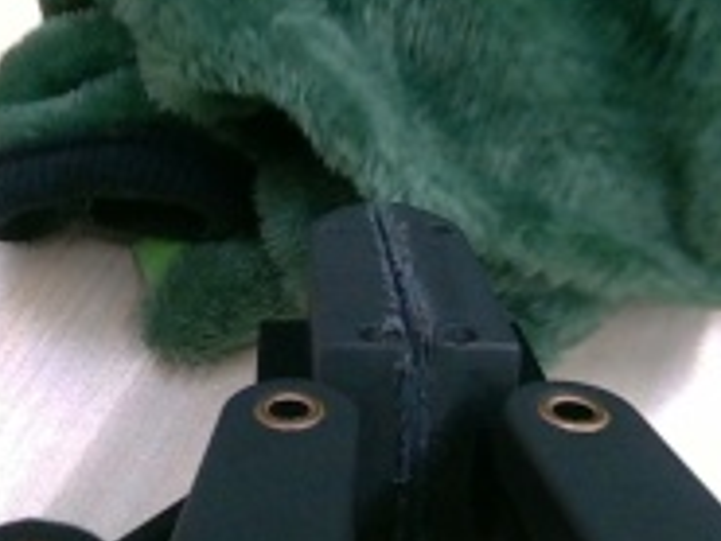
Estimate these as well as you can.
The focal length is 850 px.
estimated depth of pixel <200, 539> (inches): 2.3
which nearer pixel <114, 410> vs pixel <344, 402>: pixel <344, 402>
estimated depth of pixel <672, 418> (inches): 6.2
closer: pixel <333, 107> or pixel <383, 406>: pixel <383, 406>
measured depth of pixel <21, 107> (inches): 5.4
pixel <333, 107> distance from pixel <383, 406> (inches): 2.0
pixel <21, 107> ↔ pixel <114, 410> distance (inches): 2.1
